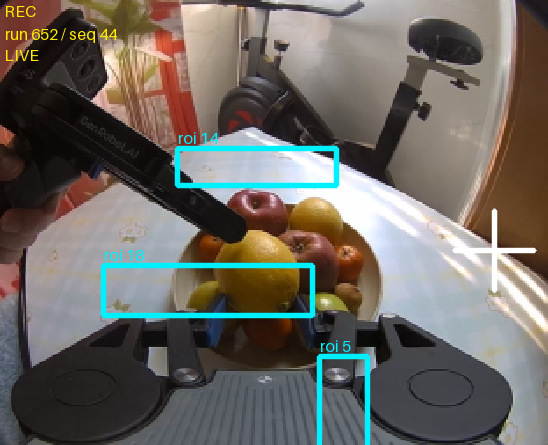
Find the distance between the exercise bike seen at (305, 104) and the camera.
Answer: From the viewpoint of this photo, the exercise bike seen at (305, 104) is 78.2 cm away.
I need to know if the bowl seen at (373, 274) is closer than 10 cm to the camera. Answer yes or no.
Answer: no
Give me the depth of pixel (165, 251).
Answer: The camera's distance to pixel (165, 251) comes out to 29.5 cm.
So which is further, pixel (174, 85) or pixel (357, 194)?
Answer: Of the pair pixel (174, 85) and pixel (357, 194), the one farther out is pixel (174, 85).
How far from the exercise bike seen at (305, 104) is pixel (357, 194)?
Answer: Taking depth into account, pixel (357, 194) and the exercise bike seen at (305, 104) are 57.5 cm apart.
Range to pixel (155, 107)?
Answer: The range from the camera to pixel (155, 107) is 69.0 cm.
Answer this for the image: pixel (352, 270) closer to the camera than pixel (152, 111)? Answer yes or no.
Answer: yes
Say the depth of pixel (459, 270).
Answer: From the lens, pixel (459, 270) is about 24.3 cm away.
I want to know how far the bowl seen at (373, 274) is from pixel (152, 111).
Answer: Taking depth into account, the bowl seen at (373, 274) and pixel (152, 111) are 78.7 cm apart.
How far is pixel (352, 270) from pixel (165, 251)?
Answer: The estimated distance from pixel (165, 251) to pixel (352, 270) is 21.3 cm.
